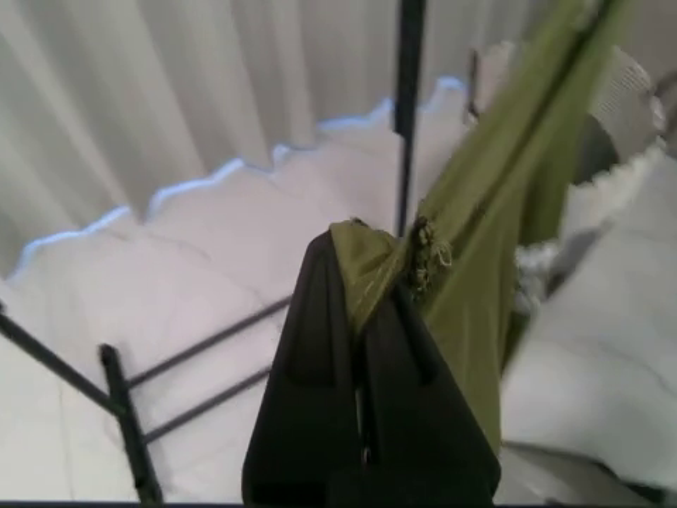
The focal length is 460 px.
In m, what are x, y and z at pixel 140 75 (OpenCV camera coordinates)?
(-0.512, -0.463, 1.140)

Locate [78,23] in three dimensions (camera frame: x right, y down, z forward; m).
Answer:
(-0.596, -0.529, 0.994)

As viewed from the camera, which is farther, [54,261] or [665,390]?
[54,261]

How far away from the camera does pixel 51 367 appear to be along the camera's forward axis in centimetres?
73.5

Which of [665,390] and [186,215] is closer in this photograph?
[665,390]

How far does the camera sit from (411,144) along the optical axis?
2.770ft

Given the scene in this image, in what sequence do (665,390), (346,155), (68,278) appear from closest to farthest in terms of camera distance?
1. (665,390)
2. (68,278)
3. (346,155)

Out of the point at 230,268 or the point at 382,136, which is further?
the point at 382,136

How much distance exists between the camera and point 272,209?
53.85 inches

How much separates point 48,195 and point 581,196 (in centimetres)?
129.4

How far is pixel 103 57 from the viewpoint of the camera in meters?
1.073

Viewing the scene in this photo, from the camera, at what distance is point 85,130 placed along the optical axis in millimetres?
1115

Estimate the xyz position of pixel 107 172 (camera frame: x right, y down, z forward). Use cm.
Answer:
(-64.0, -22.6, 121.8)

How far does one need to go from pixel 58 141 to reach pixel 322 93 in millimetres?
783

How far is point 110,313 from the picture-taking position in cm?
116.5

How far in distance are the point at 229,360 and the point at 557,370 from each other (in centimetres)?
72.9

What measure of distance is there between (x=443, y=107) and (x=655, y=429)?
1.127m

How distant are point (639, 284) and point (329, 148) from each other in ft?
3.078

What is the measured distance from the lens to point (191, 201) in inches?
55.53

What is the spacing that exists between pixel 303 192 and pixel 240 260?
0.303 meters

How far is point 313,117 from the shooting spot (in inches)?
56.08

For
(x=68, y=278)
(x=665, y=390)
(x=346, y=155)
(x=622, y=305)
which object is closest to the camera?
(x=665, y=390)

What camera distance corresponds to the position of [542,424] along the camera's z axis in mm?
947
